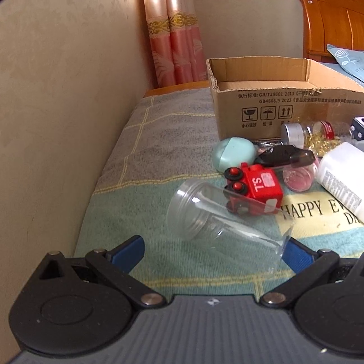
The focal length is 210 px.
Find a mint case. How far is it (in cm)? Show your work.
Location: (234, 153)
Edges: (212, 160), (255, 145)
Size in pixels = sqrt((255 - 212)^2 + (160 - 145)^2) = 46 px
Physical size: about 5.6 cm
Depth = focal length * physical size / size in pixels = 210 * 5.6 / 46 = 25.6 cm
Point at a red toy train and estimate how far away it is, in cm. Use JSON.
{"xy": [254, 190], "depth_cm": 18.3}
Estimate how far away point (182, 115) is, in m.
0.347
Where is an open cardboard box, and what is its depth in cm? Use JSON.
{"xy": [285, 92], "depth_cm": 22.5}
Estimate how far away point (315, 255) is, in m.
0.095
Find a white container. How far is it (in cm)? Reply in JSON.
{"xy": [358, 182], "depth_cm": 16.2}
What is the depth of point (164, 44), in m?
0.558
